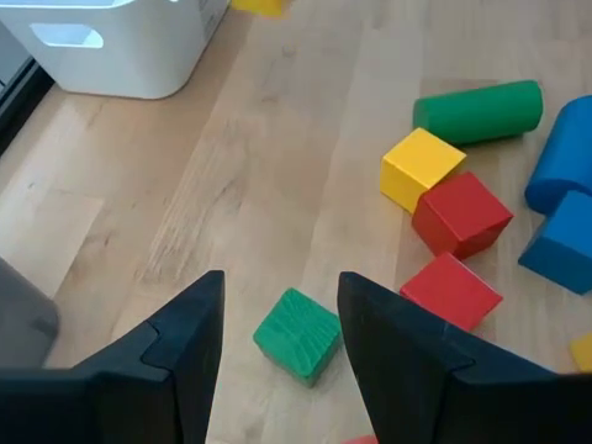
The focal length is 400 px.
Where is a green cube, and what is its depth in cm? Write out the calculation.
Pixel: (297, 333)
Endpoints: (279, 365), (321, 306)
Size in the image = sqrt((321 - 279)**2 + (365 - 306)**2) = 72 px
Actual size ~ 3.1 cm
Depth = focal length * actual size / size in the image = 400 * 3.1 / 72 = 17.2 cm
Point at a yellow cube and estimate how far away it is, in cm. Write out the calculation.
Pixel: (421, 167)
Endpoints: (387, 196), (441, 140)
Size in the image = sqrt((441 - 387)**2 + (196 - 140)**2) = 78 px
Actual size ~ 4.0 cm
Depth = focal length * actual size / size in the image = 400 * 4.0 / 78 = 20.5 cm
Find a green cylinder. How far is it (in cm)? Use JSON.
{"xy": [476, 111], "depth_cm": 21.8}
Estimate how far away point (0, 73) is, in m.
1.986
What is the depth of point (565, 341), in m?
0.177
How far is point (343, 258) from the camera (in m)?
0.217
